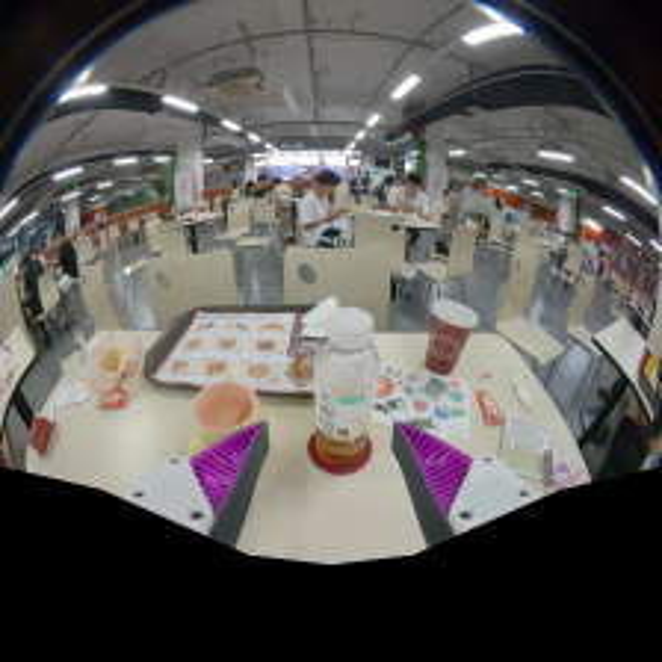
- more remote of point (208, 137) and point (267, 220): Point (208, 137).
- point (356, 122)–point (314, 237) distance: 6.28 metres.
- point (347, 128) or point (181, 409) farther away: Point (347, 128).
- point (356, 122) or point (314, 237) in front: Point (314, 237).
